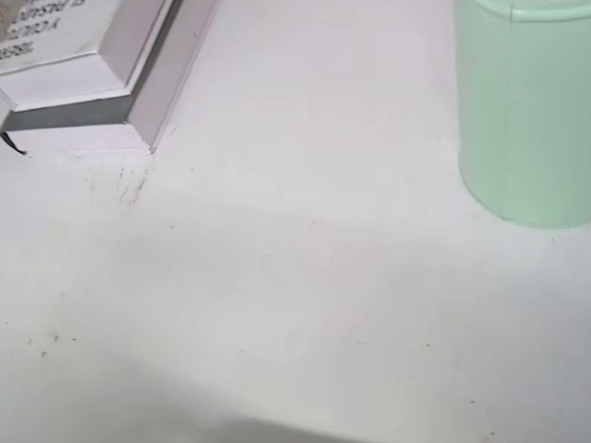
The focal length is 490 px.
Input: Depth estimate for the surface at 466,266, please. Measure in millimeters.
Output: 304 mm
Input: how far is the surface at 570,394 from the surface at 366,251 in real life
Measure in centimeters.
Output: 13.7 cm
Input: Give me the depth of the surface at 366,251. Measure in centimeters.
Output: 33.1 cm
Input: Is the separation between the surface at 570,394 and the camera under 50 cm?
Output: Yes
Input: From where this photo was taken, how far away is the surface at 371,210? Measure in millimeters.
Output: 347 mm
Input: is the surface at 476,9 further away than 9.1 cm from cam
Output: Yes
